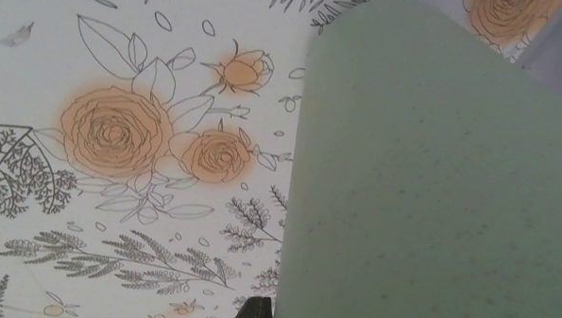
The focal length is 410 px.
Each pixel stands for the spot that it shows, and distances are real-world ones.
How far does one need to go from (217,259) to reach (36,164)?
0.095 metres

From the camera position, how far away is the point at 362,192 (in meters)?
0.076

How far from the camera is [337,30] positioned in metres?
0.143

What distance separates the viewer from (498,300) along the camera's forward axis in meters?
0.052

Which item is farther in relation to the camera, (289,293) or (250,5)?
(250,5)

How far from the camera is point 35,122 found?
0.483 ft

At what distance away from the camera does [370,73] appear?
0.350 feet

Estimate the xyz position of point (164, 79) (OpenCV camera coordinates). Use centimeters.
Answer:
(-4.3, -2.9, 15.1)

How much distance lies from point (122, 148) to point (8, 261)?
0.077 meters

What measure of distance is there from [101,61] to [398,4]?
0.106 metres

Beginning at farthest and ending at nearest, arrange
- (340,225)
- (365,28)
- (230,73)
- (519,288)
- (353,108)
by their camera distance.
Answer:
1. (230,73)
2. (365,28)
3. (353,108)
4. (340,225)
5. (519,288)

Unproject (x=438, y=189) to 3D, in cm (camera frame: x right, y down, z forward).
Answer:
(2.7, 0.5, 6.8)

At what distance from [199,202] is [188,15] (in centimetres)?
8.2

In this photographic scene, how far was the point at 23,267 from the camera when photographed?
17.9 centimetres

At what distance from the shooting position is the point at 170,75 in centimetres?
15.1

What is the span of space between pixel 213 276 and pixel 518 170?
0.176 m

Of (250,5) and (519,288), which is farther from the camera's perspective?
(250,5)

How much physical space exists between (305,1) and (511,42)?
0.330 feet

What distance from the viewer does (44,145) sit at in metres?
0.153

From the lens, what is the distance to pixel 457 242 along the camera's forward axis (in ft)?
0.197

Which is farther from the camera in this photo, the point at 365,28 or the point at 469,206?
the point at 365,28

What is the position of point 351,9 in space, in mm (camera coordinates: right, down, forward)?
(26, -55, 151)

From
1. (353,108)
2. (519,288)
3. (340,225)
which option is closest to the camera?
(519,288)
